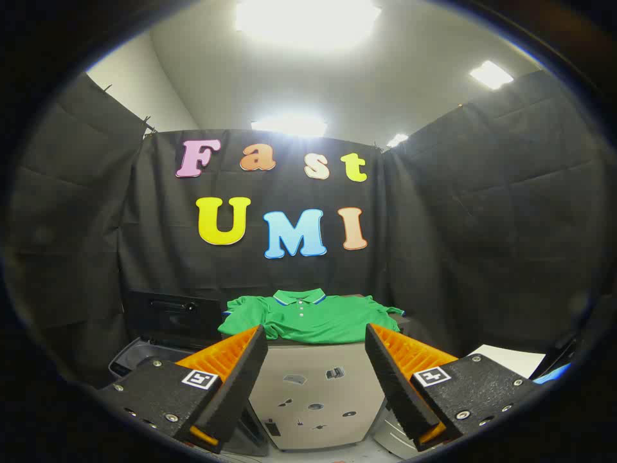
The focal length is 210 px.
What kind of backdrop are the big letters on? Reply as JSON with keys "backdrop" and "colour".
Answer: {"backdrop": "fabric curtain", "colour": "black"}
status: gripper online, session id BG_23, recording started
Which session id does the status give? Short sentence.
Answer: The session id is BG_23.
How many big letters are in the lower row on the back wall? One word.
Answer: Three
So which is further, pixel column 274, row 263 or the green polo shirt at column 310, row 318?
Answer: Pixel column 274, row 263 is farther.
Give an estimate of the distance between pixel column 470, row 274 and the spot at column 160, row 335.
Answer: Estimated: 121.3 cm.
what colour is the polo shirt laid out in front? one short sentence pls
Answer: The polo shirt is green.
